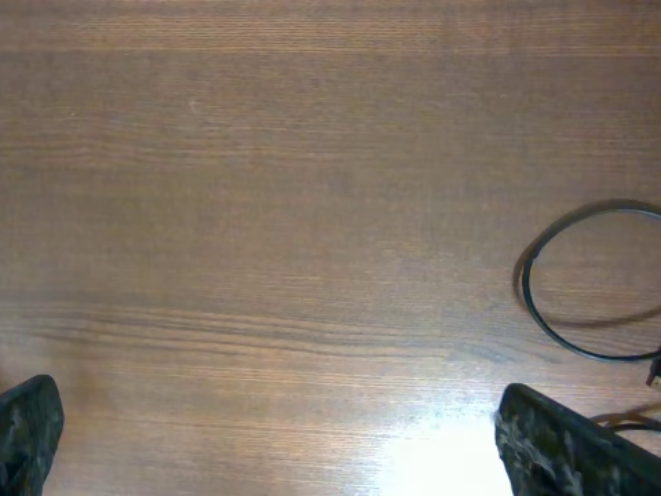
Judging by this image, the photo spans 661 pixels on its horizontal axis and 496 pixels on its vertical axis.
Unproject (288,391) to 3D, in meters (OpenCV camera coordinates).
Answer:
(-0.039, 0.131, 0.407)

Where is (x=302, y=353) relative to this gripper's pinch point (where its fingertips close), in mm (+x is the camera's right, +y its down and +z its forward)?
(-16, 61, 313)

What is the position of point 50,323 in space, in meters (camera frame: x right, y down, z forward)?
(-0.261, 0.070, 0.389)

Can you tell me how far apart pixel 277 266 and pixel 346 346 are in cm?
9.6

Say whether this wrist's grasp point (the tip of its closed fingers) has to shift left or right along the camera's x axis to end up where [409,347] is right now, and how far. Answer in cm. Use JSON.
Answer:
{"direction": "right", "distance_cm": 8.0}

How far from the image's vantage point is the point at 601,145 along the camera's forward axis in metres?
0.427

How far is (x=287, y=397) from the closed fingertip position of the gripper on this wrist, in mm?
330

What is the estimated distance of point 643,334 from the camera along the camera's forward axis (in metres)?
0.431

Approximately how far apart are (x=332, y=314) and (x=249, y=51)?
0.825 feet

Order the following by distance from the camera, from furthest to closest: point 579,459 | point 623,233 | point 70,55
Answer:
1. point 623,233
2. point 70,55
3. point 579,459

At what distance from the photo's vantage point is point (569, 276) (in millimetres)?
425

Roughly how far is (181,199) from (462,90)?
273 millimetres

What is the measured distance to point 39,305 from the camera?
1.272ft

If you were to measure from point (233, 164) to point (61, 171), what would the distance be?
0.528ft

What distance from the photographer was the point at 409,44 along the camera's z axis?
0.412 metres

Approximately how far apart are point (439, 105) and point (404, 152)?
53mm

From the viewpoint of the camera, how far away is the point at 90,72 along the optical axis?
0.390 m

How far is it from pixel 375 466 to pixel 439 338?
5.16 inches

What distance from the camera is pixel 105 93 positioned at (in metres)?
0.391

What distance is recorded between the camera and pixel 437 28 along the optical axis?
0.414m

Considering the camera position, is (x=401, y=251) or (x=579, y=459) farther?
(x=401, y=251)

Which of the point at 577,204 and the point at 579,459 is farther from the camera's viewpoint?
the point at 577,204

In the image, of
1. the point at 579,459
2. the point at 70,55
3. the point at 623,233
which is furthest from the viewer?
the point at 623,233

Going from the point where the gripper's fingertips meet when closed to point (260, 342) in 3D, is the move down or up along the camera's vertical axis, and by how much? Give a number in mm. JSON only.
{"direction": "down", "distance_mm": 52}

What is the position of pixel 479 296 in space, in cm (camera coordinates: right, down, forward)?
(13.3, 4.4, 41.9)

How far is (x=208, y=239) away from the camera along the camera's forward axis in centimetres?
40.0
